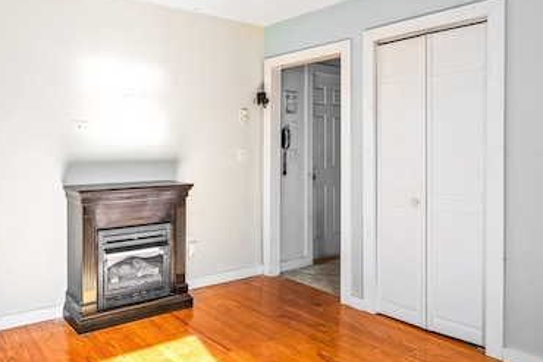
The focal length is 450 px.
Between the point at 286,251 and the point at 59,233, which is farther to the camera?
the point at 286,251

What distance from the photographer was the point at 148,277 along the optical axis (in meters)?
3.40

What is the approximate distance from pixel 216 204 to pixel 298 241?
1164 mm

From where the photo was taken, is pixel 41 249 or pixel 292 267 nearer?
pixel 41 249

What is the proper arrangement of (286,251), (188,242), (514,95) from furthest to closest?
(286,251) → (188,242) → (514,95)

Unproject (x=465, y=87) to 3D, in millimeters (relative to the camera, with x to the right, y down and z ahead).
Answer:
(1262, -634, 3209)

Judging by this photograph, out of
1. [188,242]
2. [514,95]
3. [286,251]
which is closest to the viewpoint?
[514,95]

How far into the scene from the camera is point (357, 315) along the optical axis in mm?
3654

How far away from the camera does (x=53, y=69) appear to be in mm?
3065

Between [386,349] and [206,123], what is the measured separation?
7.49 feet

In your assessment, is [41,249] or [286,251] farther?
[286,251]

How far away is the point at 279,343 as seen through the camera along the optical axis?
10.0ft

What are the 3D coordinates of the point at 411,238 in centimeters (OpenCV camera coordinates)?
(100, 41, 355)

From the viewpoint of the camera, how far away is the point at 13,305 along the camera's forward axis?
2.98 meters

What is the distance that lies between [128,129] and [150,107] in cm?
28

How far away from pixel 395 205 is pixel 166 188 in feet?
5.75

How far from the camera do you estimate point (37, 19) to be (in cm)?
296

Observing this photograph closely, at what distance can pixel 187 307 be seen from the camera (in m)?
3.55

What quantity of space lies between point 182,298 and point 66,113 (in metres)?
1.71

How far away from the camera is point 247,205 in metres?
4.45

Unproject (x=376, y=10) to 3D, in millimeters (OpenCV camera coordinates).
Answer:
(788, -1320, 3568)

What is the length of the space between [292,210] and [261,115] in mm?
1069

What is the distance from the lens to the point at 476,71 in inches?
124
